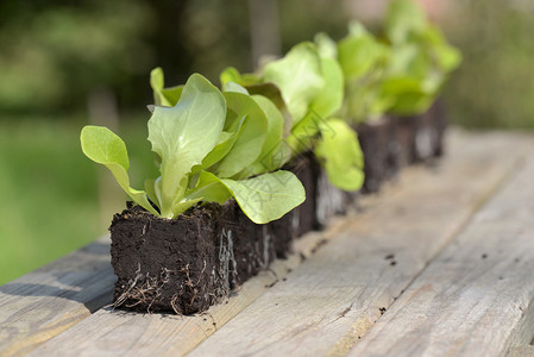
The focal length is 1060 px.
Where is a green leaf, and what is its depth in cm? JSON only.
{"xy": [186, 137], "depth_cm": 41.2}
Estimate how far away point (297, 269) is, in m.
0.47
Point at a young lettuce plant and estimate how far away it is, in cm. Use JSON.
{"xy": [190, 157], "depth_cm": 41.1}
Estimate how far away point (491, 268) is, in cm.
46.1
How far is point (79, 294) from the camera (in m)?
0.43
